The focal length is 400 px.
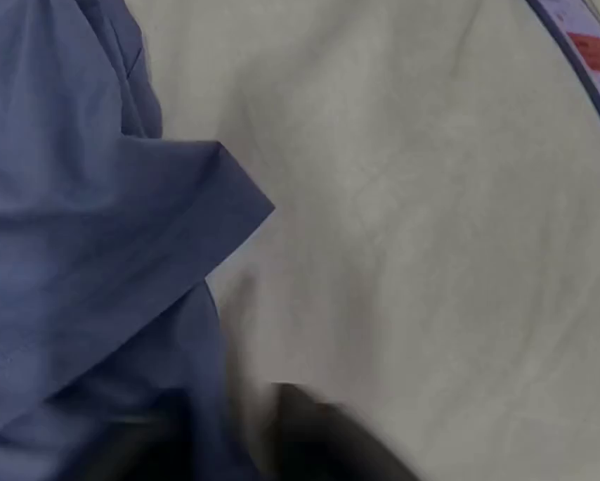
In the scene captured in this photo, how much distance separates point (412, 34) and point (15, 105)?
0.18 metres

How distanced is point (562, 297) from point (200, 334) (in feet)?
0.49

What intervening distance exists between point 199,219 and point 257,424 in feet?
0.22

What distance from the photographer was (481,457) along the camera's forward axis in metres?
0.12

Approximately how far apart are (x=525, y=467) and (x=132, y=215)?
0.561 ft

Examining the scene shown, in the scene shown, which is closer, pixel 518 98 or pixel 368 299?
pixel 368 299

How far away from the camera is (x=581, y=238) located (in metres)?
0.17

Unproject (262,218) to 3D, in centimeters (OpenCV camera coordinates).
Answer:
(-1.2, -0.7, 12.9)

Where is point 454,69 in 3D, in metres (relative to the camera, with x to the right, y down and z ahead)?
(0.078, -0.081, 0.177)

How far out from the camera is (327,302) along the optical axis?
0.425 ft

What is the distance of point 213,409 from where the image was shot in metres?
0.10

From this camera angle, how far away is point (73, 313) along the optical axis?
106 millimetres

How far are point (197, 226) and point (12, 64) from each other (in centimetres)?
9.8

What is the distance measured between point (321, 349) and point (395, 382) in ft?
0.09

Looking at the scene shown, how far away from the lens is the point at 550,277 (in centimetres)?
15.4

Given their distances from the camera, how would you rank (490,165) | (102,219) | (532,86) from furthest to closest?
(532,86) → (490,165) → (102,219)

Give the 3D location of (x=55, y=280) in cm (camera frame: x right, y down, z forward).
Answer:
(-7.4, 1.3, 10.6)

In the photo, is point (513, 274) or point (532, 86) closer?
point (513, 274)

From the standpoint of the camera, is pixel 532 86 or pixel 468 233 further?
pixel 532 86

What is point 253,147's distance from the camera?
0.14 m

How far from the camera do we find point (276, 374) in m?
0.12

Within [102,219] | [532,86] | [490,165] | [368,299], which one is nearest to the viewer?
[102,219]

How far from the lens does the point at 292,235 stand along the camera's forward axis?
0.13 metres
